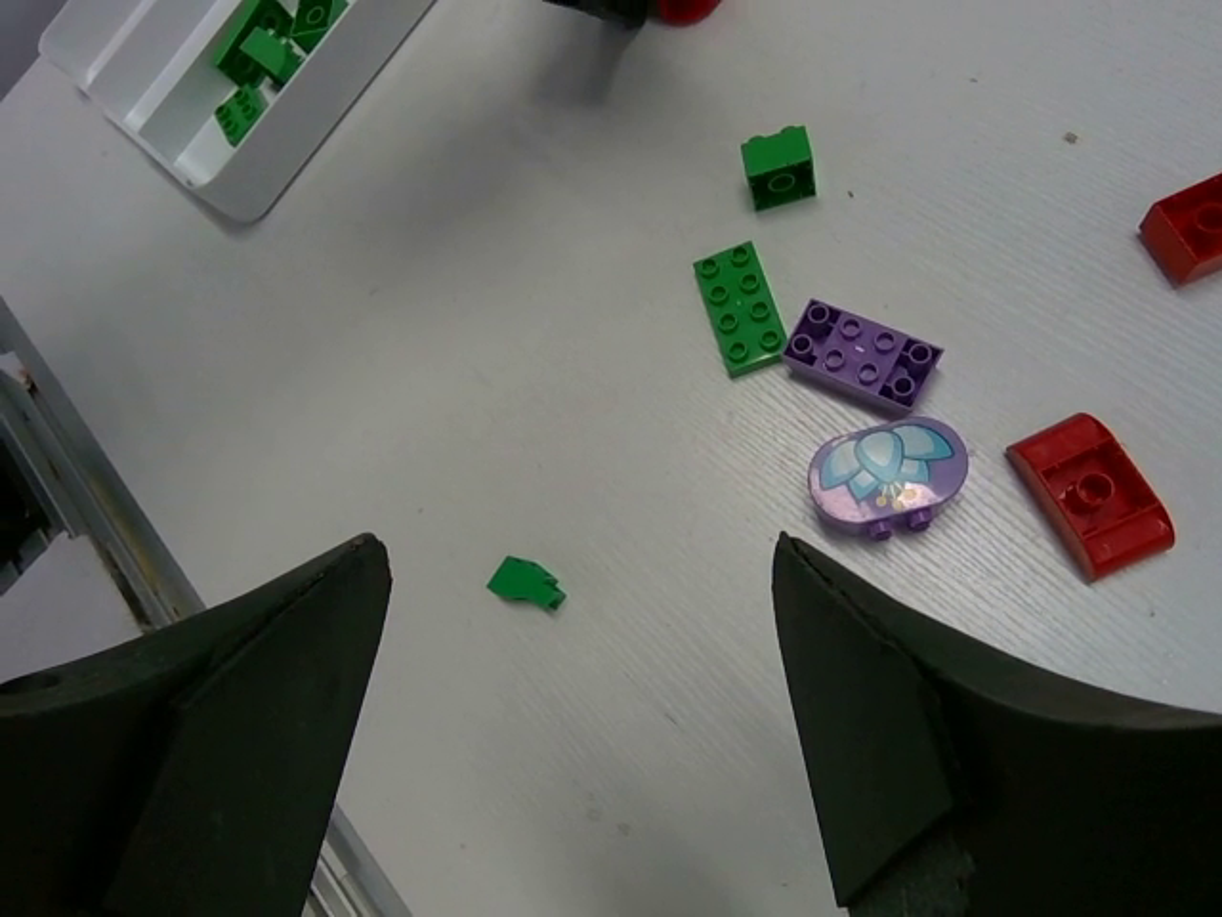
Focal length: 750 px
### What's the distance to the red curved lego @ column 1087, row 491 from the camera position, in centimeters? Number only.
29.7

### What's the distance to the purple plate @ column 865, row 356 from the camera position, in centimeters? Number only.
33.2

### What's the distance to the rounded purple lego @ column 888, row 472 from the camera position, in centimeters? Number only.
30.5

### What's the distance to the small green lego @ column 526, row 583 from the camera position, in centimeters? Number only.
36.1

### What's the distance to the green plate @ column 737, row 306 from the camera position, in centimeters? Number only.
36.6

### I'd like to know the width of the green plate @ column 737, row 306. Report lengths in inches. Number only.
1.2

